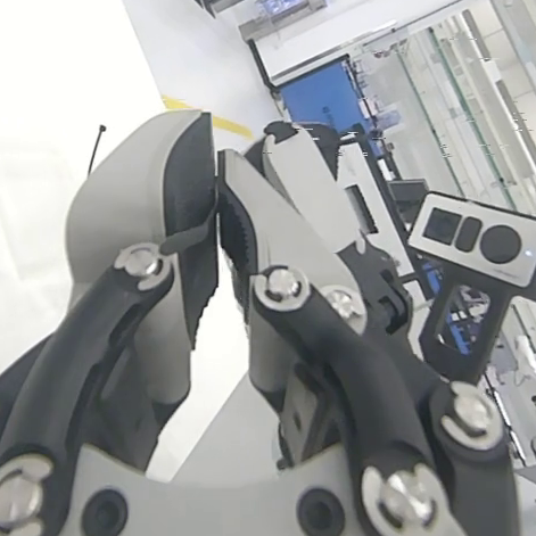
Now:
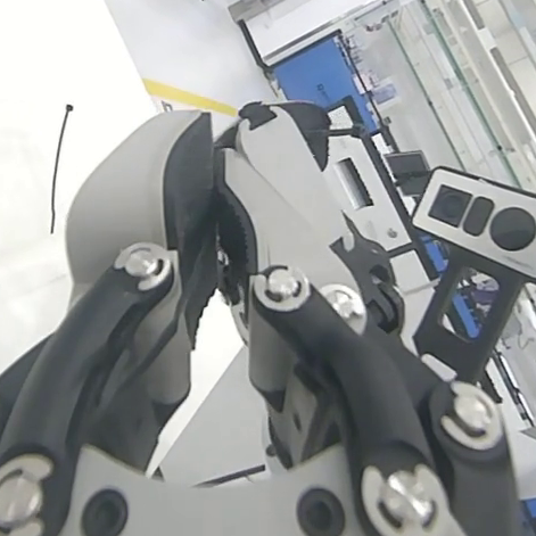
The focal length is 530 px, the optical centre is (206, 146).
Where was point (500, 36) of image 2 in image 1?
[506, 69]
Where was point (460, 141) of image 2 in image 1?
[462, 171]
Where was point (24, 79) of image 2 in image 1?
[51, 94]
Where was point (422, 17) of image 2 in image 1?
[430, 47]
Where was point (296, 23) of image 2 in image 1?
[305, 45]
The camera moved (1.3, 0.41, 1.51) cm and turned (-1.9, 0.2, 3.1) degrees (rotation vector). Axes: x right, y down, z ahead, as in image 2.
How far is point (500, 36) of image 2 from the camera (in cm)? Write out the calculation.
Same point in image 1: (506, 69)
Lens distortion: small
Without the rotation = (506, 69) rotated by (1.9, -0.2, -3.1) degrees = (500, 35)
Parallax in y = 35 - 36 = -1 px, too small to triangulate
Depth ≈ 449.5 cm
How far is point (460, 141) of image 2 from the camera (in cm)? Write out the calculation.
Same point in image 1: (462, 171)
Lens distortion: small
Without the rotation = (462, 171) rotated by (1.9, -0.2, -3.1) degrees = (460, 140)
Parallax in y = 140 - 141 = -1 px, too small to triangulate
Depth ≈ 463.9 cm
